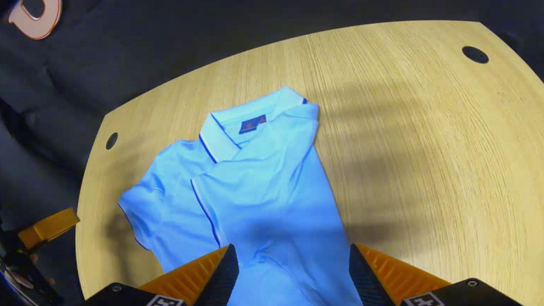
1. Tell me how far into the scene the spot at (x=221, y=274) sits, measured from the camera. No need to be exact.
about 4 inches
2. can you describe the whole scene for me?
a light blue collared shirt is lying partly folded on a light wood table. two orange and black gripper fingers reach in from the bottom edge, and the area behind the table is dark. another orange and black piece is visible at the left edge.
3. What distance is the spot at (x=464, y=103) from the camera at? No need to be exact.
about 9 inches
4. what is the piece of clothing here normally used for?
wearing on the upper body
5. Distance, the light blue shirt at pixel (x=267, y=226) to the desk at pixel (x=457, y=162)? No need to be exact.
about 10 inches
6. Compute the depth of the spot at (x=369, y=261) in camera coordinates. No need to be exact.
about 4 inches
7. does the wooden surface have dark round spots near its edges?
yes, there are dark round spots near its edges.
